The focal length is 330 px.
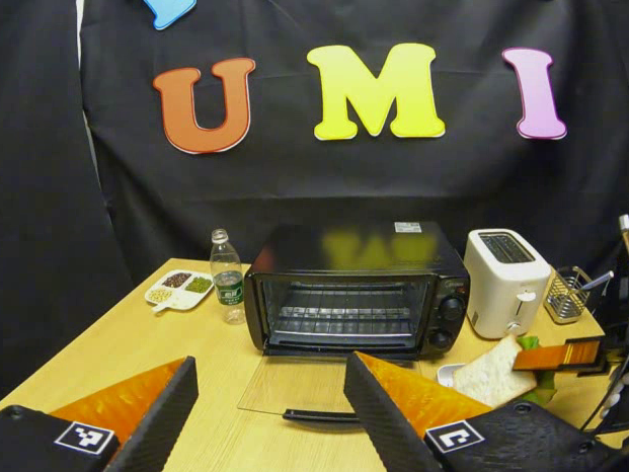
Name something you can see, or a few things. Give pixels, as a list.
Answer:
- electric oven [355, 288]
- wooden table [238, 470]

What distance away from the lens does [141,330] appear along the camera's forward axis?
562 millimetres

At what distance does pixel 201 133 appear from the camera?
2.616ft

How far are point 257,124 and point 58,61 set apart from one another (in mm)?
682

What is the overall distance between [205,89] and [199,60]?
0.345 ft

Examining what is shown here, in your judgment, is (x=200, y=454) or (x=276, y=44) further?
(x=276, y=44)

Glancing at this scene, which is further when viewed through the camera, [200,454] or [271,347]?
[271,347]

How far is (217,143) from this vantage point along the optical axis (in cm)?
80.6

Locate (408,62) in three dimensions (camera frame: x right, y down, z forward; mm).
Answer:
(252, -488, 681)

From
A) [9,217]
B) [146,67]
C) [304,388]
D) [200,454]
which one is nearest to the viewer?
[200,454]

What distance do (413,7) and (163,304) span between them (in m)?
1.036

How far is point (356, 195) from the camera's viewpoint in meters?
0.808

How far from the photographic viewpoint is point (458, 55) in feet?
2.131

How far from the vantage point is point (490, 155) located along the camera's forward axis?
72.0 centimetres

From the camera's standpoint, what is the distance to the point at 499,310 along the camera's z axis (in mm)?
459

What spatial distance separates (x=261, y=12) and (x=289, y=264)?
0.751 meters

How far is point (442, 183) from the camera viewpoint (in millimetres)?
764

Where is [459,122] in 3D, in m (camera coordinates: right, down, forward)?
(0.371, -0.315, 0.707)
